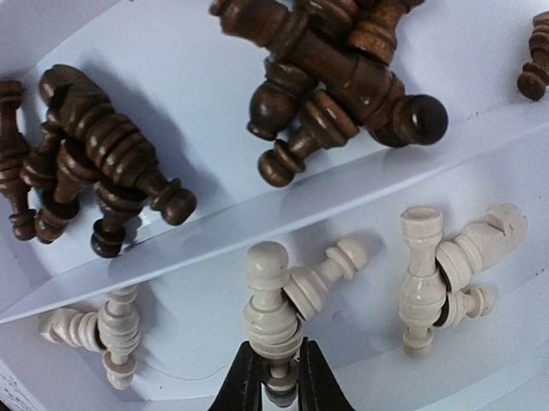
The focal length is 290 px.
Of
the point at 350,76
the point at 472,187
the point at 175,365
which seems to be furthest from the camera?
the point at 175,365

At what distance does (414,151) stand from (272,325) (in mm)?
59

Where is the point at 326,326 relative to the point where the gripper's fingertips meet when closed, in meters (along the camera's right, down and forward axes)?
(0.017, -0.008, 0.005)

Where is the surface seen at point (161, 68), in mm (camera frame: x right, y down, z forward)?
(-33, -39, 75)

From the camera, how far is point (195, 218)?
8.7 cm

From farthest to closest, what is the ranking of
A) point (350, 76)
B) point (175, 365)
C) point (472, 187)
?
point (175, 365) → point (472, 187) → point (350, 76)

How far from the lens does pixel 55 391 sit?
87 millimetres

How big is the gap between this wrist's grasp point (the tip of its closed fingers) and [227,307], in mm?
24

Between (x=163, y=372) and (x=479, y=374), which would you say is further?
(x=163, y=372)

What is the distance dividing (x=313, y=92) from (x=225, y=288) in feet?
0.220

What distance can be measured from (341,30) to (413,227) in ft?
0.188

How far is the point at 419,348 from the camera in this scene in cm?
9.2

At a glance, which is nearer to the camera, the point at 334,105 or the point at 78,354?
the point at 334,105

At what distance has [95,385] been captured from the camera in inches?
4.37

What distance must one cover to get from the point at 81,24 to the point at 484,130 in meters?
0.126

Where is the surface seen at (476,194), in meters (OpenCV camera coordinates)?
(0.068, -0.003, 0.083)

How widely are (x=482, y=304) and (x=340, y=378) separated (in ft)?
0.207

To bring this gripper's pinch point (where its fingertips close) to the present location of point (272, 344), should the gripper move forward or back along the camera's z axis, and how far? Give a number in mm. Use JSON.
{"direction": "back", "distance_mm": 19}

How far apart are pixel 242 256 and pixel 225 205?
0.057 ft

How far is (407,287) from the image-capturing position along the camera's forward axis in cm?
8.4

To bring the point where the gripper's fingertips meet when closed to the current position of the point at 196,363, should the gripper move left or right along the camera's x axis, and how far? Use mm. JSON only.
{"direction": "left", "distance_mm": 34}

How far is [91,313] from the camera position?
0.095 metres

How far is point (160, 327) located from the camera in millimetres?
101

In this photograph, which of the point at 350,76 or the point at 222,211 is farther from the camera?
the point at 222,211

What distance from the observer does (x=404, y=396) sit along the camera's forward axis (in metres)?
0.083

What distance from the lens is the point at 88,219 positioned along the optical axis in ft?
0.288

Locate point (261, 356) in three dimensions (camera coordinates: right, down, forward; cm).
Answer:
(-0.4, 4.5, 7.8)
